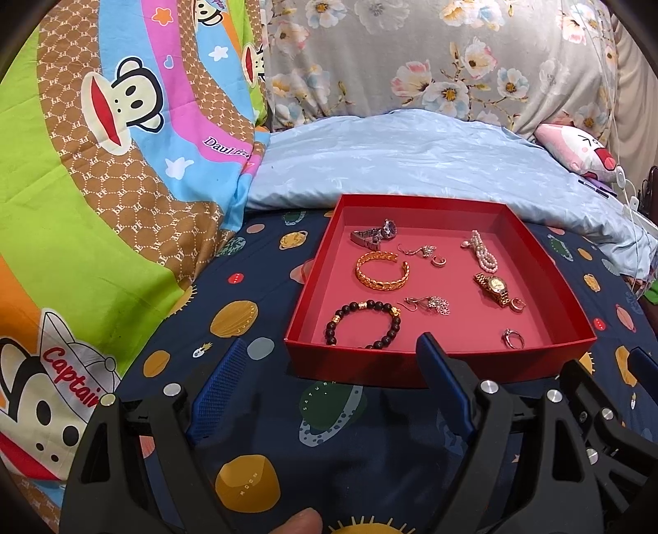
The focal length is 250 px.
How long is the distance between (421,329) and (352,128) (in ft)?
2.768

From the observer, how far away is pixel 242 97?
0.586 m

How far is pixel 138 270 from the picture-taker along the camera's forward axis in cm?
22.9

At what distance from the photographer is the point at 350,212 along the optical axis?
0.343m

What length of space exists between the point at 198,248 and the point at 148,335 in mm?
144

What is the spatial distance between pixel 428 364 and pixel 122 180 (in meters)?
0.409

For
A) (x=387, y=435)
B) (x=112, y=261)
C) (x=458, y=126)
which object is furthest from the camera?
(x=458, y=126)

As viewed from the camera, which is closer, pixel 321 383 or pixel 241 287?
pixel 321 383

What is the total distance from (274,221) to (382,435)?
344 mm

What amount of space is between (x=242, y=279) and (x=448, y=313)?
226mm

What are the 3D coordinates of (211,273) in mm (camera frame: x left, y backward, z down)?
(153, -305, 8)

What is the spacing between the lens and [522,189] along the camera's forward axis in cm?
37.5

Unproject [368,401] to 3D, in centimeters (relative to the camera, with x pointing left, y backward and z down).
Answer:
(-2.8, -16.1, 9.6)

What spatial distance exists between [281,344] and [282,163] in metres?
0.413

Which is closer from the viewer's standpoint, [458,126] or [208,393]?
[208,393]

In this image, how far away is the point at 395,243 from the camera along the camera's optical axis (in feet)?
1.031

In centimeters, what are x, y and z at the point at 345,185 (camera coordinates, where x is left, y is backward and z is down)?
(-2.6, -38.6, -12.9)

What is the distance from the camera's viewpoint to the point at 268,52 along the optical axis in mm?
756

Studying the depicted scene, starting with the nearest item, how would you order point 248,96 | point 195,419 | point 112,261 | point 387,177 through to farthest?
point 195,419 < point 112,261 < point 387,177 < point 248,96

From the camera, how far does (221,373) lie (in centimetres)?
8.6

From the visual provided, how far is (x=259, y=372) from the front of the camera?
18.7cm

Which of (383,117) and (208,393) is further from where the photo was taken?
(383,117)

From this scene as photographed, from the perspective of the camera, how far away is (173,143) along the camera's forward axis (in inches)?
15.09
